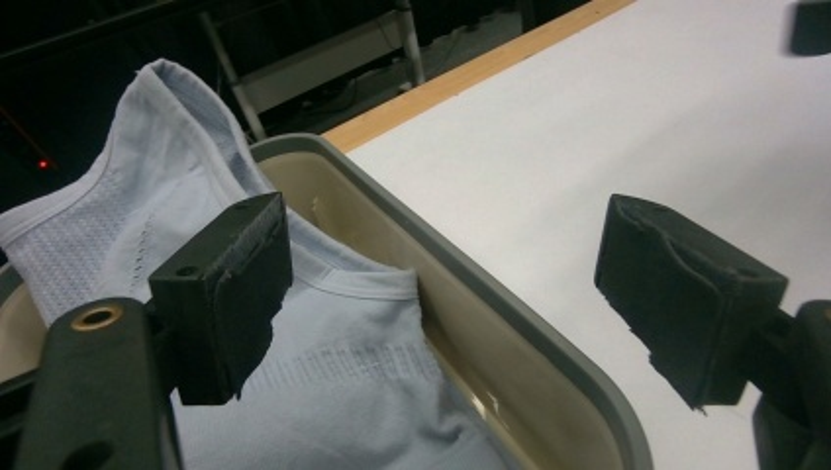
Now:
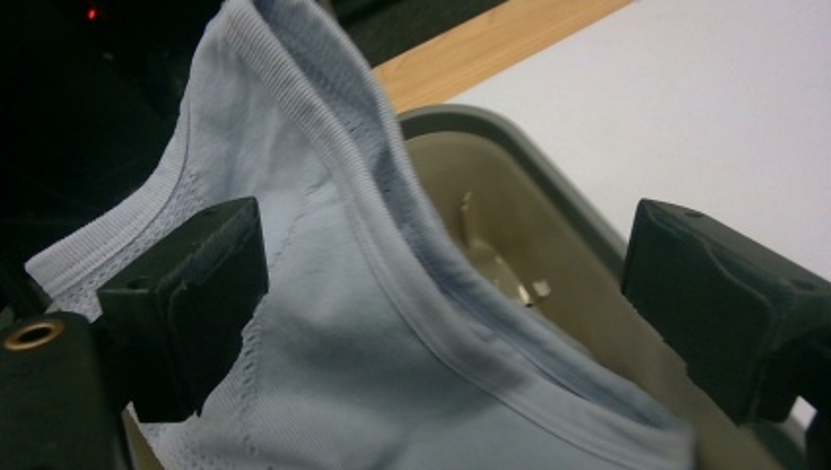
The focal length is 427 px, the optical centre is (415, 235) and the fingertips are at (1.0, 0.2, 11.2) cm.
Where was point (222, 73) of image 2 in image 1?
[135, 111]
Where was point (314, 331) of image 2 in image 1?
[180, 237]
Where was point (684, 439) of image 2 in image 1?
[407, 274]
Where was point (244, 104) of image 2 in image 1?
[149, 130]
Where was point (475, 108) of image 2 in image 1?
[306, 134]
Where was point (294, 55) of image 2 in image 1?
[182, 101]
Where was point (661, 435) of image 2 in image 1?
[393, 273]
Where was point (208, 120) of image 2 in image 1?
[125, 138]
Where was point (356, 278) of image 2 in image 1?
[211, 210]
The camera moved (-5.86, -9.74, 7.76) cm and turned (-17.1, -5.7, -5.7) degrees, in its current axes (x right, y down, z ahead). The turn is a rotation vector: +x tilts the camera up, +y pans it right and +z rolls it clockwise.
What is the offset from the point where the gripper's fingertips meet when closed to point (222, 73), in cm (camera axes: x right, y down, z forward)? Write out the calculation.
Same point in image 1: (135, 111)
Lens distortion: small
With the camera's turn undone = (135, 111) rotated by (17.1, 5.7, 5.7) degrees = (177, -61)
Shift in y = -61 - 73 = -134 px
Pixels from centre = -61 - 235 = -296 px
Depth = (focal length * move down - pixels from centre * move ahead) / shift = (427 * (-9.74) - (-296) * 7.76) / (-134) = (-4158.98 - (-2296.96)) / (-134) = -1862.02 / (-134) = 13.9 cm
Right of the camera = (x - centre x) * depth / focal length = (222 - 415) * 13.9 / 427 = -6.3 cm
Down from the camera = (y - centre y) * depth / focal length = (73 - 235) * 13.9 / 427 = -5.3 cm
From the fingertips = (right, down, depth) - fingertips = (-6.3, -5.3, 13.9) - (1.0, 0.2, 11.2) = (-7.3, -5.5, 2.7) cm
If I closed now, would that point be between the fingertips? no
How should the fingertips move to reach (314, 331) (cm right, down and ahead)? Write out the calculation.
Same point in image 1: (180, 237)
Lens distortion: small
With the camera's turn undone = (180, 237) rotated by (17.1, 5.7, 5.7) degrees = (230, 87)
Shift in y = 87 - 331 = -244 px
Pixels from centre = 87 - 235 = -148 px
Depth = (focal length * move down - pixels from centre * move ahead) / shift = (427 * (-9.74) - (-148) * 7.76) / (-244) = (-4158.98 - (-1148.48)) / (-244) = -3010.5 / (-244) = 12.3 cm
Right of the camera = (x - centre x) * depth / focal length = (314 - 415) * 12.3 / 427 = -2.9 cm
Down from the camera = (y - centre y) * depth / focal length = (331 - 235) * 12.3 / 427 = 2.8 cm
From the fingertips = (right, down, depth) - fingertips = (-2.9, 2.8, 12.3) - (1.0, 0.2, 11.2) = (-3.9, 2.6, 1.1) cm
If I closed now, would that point be between the fingertips? no
